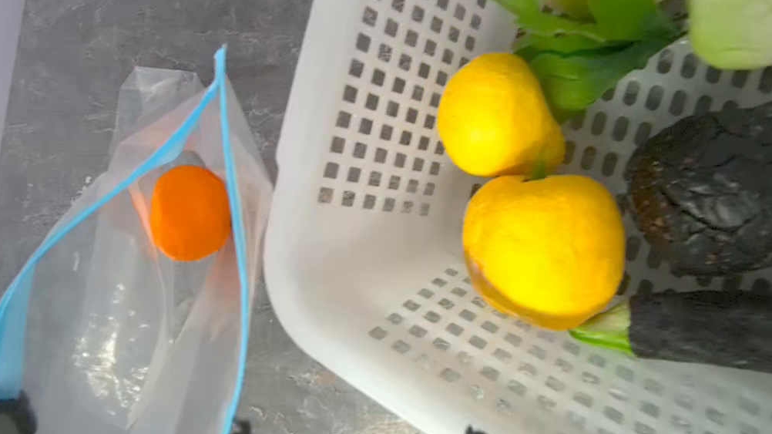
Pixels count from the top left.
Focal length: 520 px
measured distance the yellow vegetable seen at (540, 233) to the green stem seen at (606, 329): 5.2 cm.
the yellow vegetable seen at (540, 233) grasp width: 6.1 cm.
the yellow vegetable seen at (540, 233) depth from viewpoint: 19.6 cm.
